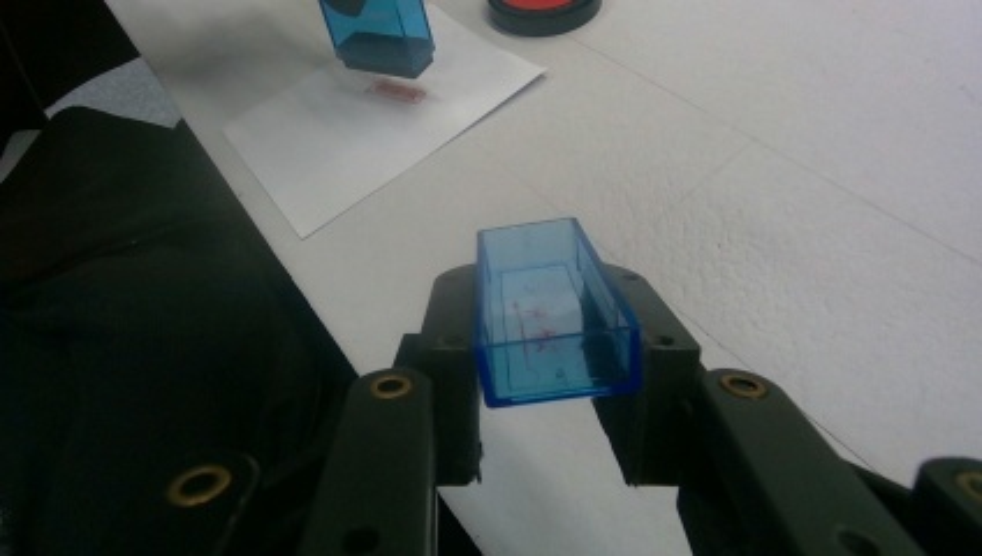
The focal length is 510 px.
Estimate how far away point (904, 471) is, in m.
0.151
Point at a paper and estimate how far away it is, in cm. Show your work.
Pixel: (341, 133)
Edges: (261, 184), (477, 40)
Span in the image = sqrt((477 - 261)^2 + (184 - 40)^2) = 260 px
Actual span: about 14.7 cm
Depth = focal length * actual span / span in the image = 510 * 14.7 / 260 = 28.8 cm
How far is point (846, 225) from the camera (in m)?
0.198
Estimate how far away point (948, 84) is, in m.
0.230
